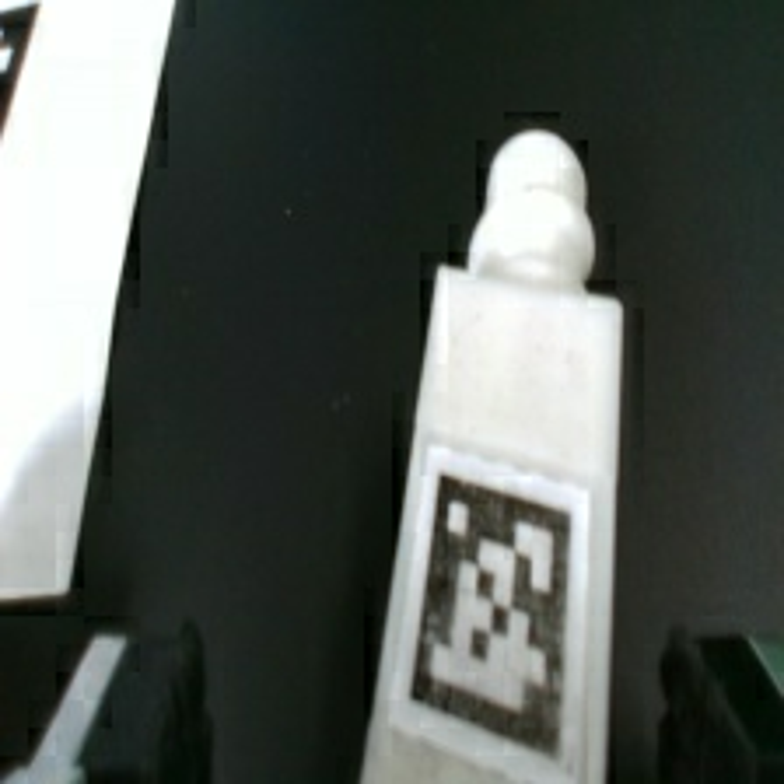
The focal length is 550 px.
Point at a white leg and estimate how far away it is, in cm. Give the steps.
Pixel: (519, 421)
Edge pixels: (412, 456), (619, 464)
Apparent size = √((619 − 412)² + (464 − 456)²) = 207 px
Actual size ≈ 3.2 cm
Distance = focal length × actual size / apparent size = 550 × 3.2 / 207 = 8.5 cm
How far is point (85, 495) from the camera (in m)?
0.131
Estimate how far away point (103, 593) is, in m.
0.122
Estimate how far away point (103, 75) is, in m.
0.178
